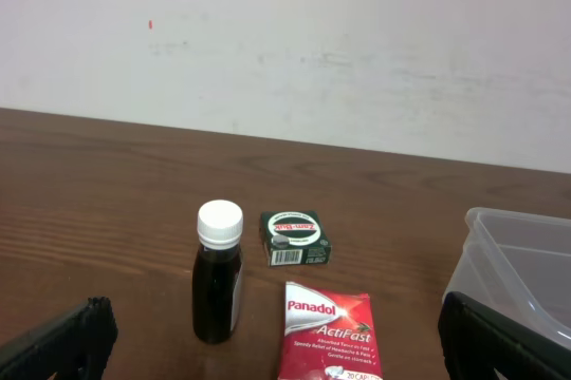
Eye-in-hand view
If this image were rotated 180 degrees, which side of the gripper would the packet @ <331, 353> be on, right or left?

Left.

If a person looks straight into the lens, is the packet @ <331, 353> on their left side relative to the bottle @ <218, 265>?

Yes.

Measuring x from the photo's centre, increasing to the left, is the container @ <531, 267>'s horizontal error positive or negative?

Negative.

